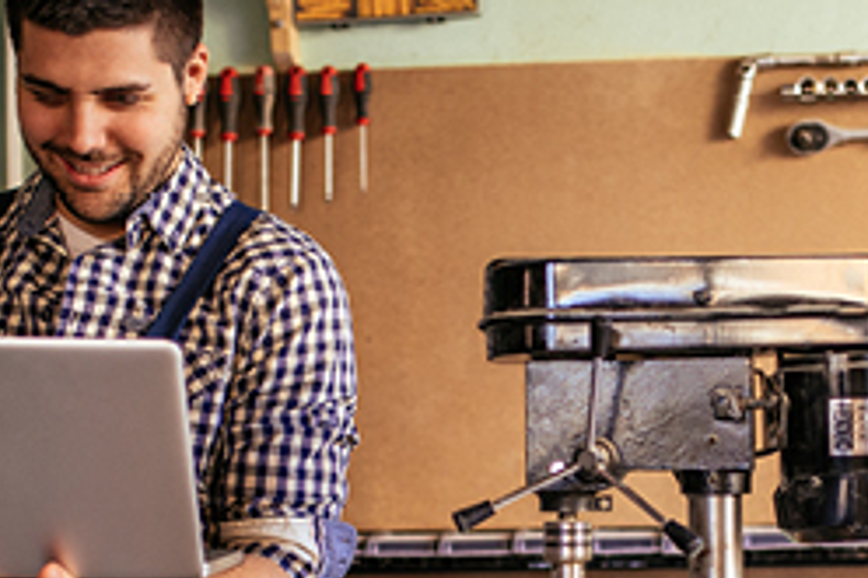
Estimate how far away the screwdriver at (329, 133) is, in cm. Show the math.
Opposite edges: (328, 66), (328, 201)
True span across the view ≈ 28.2 cm
Apparent span = 201 − 66 = 135 px
Focal length ≈ 1470 px
Depth = focal length × true span ÷ apparent span = 1470 × 28.2 ÷ 135 = 307.1 cm
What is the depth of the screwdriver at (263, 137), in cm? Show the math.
Opposite edges: (265, 65), (259, 207)
True span across the view ≈ 29.8 cm
Apparent span = √((265 − 259)² + (207 − 65)²) = 142 px
Depth = focal length × true span ÷ apparent span = 1470 × 29.8 ÷ 142 = 308.5 cm
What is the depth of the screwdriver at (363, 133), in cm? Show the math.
Opposite edges: (362, 63), (362, 191)
True span across the view ≈ 27.0 cm
Apparent span = 191 − 63 = 128 px
Depth = focal length × true span ÷ apparent span = 1470 × 27.0 ÷ 128 = 310.1 cm
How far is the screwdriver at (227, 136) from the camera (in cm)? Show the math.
Opposite edges: (228, 67), (225, 186)
True span across the view ≈ 25.2 cm
Apparent span = √((228 − 225)² + (186 − 67)²) = 119 px
Depth = focal length × true span ÷ apparent span = 1470 × 25.2 ÷ 119 = 311.3 cm
